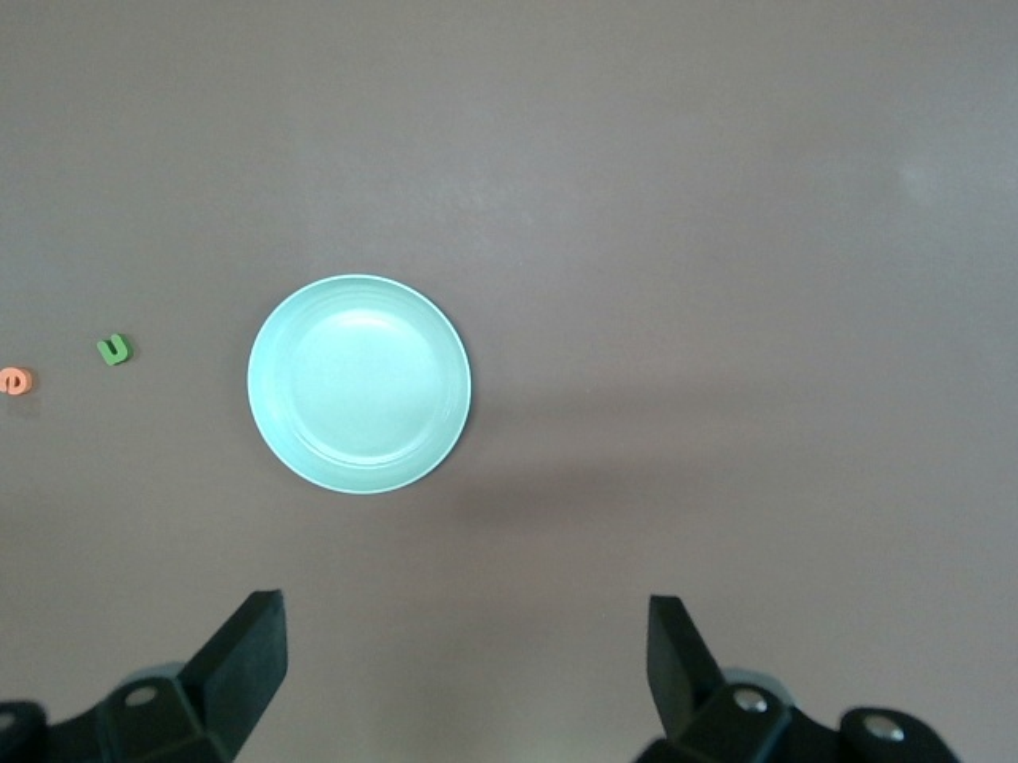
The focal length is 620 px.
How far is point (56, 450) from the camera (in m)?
0.577
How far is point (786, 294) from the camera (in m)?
0.567
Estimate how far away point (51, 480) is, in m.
0.581
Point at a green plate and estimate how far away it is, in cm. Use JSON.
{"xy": [360, 387], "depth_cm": 56.8}
